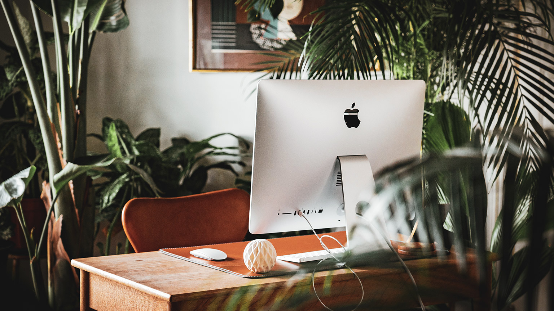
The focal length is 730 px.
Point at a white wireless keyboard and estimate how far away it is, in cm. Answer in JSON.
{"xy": [310, 256], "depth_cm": 222.5}
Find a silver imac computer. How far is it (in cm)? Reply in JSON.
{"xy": [318, 144], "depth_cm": 213.5}
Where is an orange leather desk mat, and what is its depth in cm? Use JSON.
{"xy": [239, 248], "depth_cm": 244.2}
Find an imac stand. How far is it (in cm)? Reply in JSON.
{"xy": [354, 185], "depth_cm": 217.1}
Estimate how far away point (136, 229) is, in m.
2.55
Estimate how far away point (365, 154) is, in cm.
222.0
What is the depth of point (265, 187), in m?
2.12
